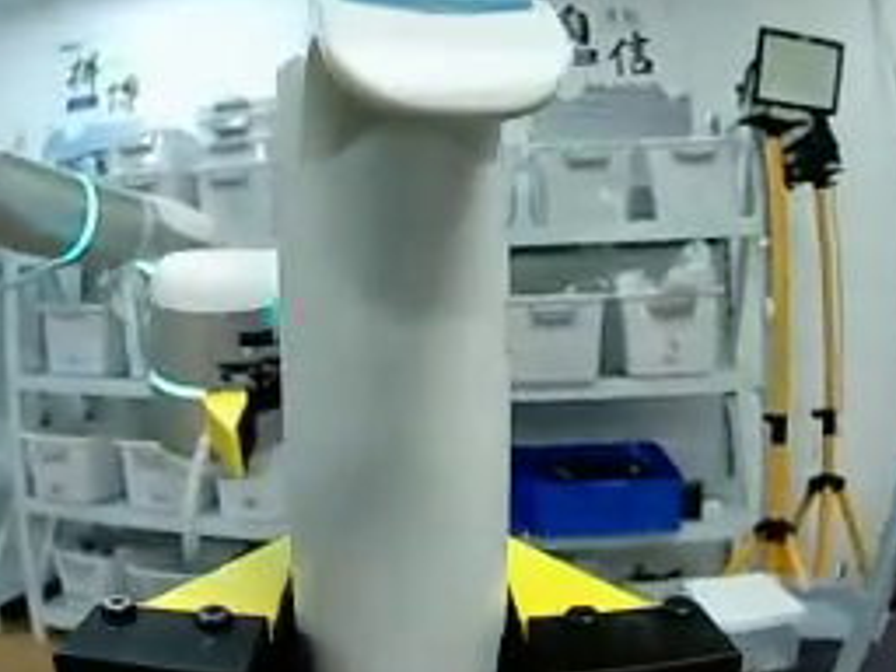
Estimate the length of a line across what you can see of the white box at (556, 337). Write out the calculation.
Physical span ≈ 23.2 cm
Edge pixels: (556, 295), (556, 383)
Span in pixels = 383 - 295 = 88 px
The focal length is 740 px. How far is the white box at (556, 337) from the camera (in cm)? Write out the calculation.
Distance from the camera = focal length * physical span / span in pixels = 740 * 23.2 / 88 = 195.1 cm
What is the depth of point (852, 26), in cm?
237.7
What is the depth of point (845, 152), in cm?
235.3
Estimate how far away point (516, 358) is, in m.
1.912
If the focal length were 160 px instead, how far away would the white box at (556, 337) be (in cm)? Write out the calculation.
Distance from the camera = focal length * physical span / span in pixels = 160 * 23.2 / 88 = 42.2 cm
